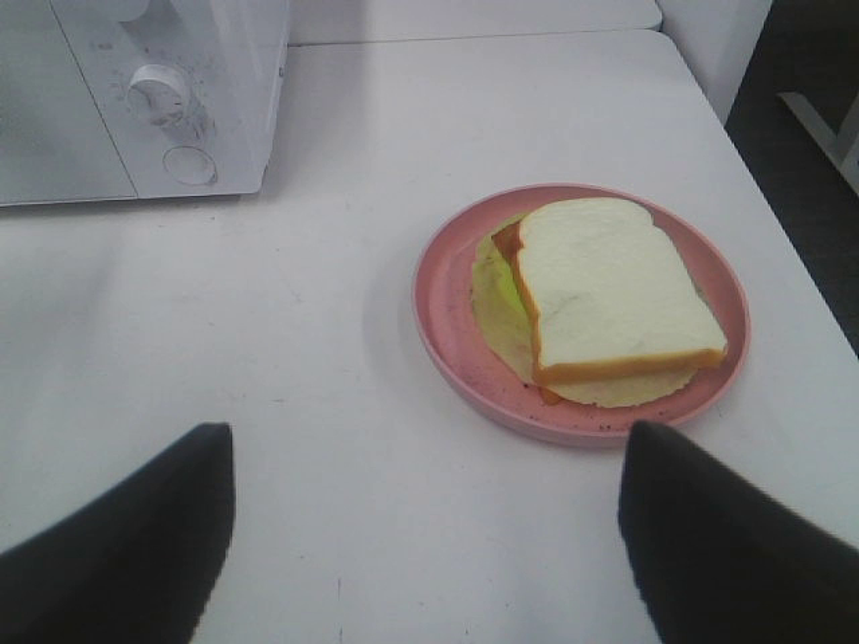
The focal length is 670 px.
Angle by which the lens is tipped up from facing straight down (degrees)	38 deg
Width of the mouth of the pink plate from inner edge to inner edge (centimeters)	19.8 cm
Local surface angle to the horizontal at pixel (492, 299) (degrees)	35 deg
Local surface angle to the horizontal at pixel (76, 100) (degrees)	89 deg
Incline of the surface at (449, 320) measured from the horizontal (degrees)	1 deg
